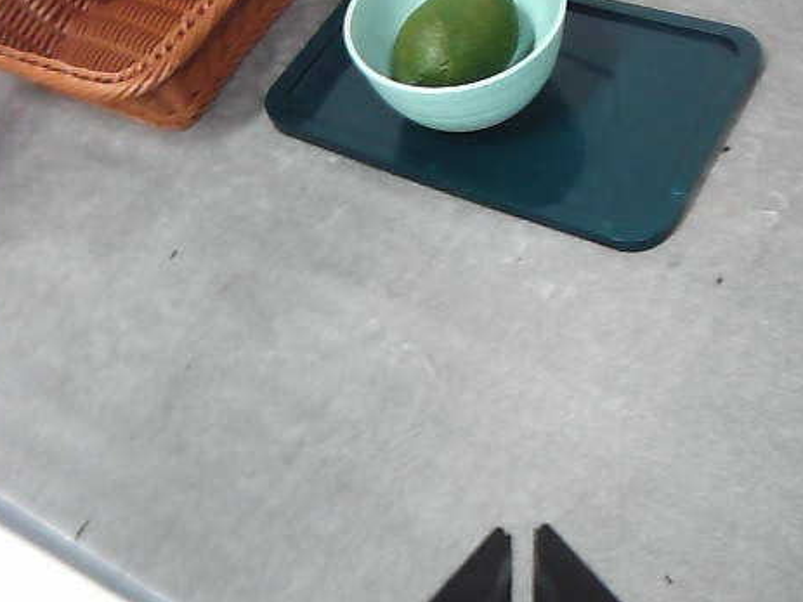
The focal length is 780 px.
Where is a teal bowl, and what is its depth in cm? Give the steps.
Position in the image: (531, 59)
Edge pixels: (344, 41), (561, 41)
Size in the image = 561 - 344 = 217 px
Actual size ≈ 11.2 cm
Distance from the camera = focal length * actual size / size in the image = 780 * 11.2 / 217 = 40.3 cm
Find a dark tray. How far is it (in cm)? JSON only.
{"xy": [644, 125], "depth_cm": 43.8}
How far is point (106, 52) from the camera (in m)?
0.52
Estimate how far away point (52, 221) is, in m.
0.46
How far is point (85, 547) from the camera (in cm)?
36.6
